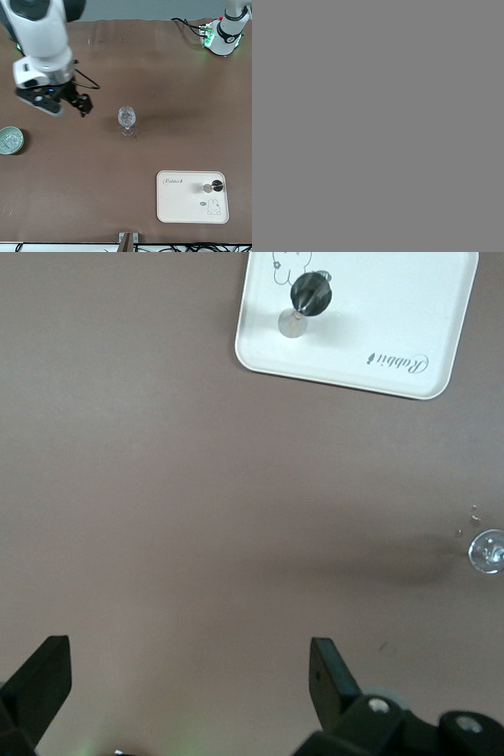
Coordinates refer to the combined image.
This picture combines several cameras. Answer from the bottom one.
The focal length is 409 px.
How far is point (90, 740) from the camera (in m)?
0.669
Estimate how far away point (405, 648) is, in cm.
64.7
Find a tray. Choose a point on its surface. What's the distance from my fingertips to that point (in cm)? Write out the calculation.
Where the fingertips would meet: pixel (189, 662), depth ≈ 16.4 cm
Tray: pixel (380, 325), depth ≈ 56.7 cm
Forward = object depth - fingertip depth = 56.7 - 16.4 = 40.3 cm
Right of the fingertips ≈ 24.2 cm
Down from the fingertips ≈ -31.8 cm
Total distance = sqrt(forward^2 + right^2 + down^2) = sqrt(40.3^2 + 24.2^2 + (-31.8)^2) = 56.8 cm
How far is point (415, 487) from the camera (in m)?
0.605
